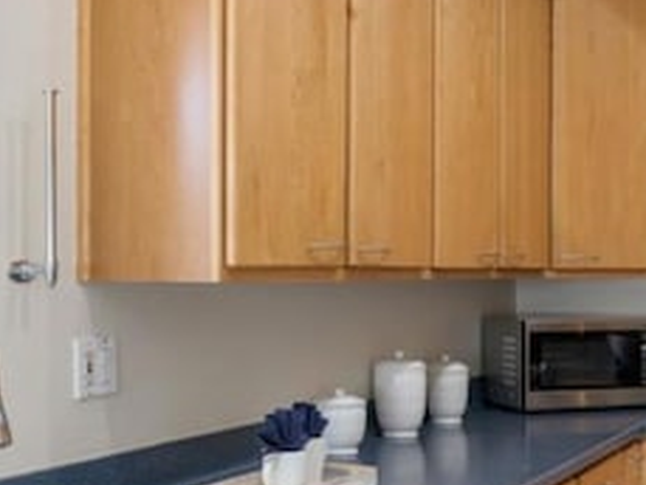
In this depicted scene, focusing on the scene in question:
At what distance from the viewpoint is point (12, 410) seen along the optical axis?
6.50ft

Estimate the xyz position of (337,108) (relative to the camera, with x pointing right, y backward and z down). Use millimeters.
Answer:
(32, -2324, -273)

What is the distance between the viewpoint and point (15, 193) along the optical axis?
6.59 feet

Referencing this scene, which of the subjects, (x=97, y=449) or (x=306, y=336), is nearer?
(x=97, y=449)

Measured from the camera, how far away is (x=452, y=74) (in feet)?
9.43

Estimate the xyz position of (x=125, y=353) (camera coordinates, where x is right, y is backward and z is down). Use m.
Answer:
(-0.38, -2.23, 0.22)

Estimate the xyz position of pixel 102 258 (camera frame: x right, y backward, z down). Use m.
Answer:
(-0.40, -2.08, 0.03)

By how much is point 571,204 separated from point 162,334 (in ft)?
5.60

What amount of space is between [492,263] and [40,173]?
1445 mm

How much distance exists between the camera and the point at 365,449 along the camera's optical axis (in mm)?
2895

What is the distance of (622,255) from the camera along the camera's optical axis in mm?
3594

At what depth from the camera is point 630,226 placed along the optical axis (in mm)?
3598

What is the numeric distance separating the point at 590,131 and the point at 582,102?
3.7 inches

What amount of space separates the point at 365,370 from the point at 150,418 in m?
0.97

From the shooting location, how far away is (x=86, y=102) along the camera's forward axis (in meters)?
2.11

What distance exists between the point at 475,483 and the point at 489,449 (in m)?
0.46

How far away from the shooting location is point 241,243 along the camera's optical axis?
2005mm

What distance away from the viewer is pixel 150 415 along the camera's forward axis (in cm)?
229

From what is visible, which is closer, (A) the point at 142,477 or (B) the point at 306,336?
(A) the point at 142,477

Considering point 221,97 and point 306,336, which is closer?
point 221,97

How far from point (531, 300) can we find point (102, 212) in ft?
7.93
